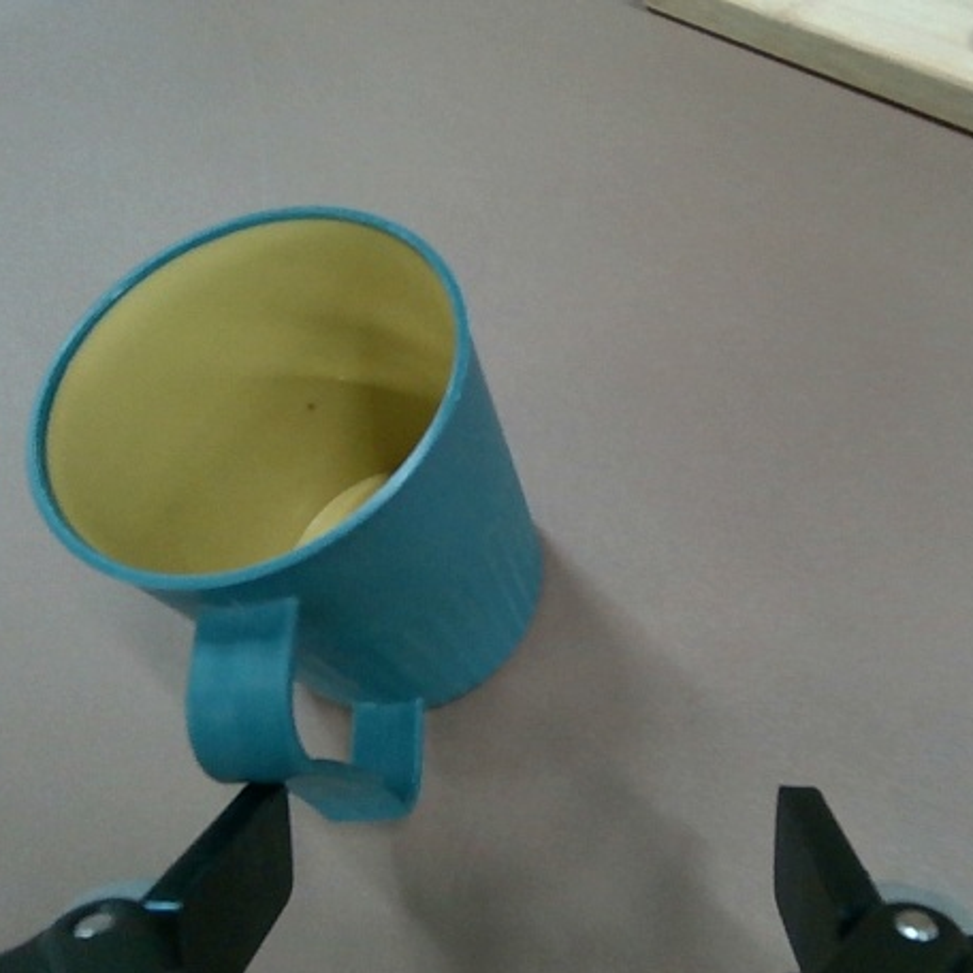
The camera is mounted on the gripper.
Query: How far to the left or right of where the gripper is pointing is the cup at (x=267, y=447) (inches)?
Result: Left 2.6 in
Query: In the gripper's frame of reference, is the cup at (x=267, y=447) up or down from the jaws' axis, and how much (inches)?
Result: Up 3.0 in
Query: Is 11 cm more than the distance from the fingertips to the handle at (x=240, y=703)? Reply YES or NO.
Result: YES
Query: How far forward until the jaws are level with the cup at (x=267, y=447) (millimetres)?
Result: 41 mm
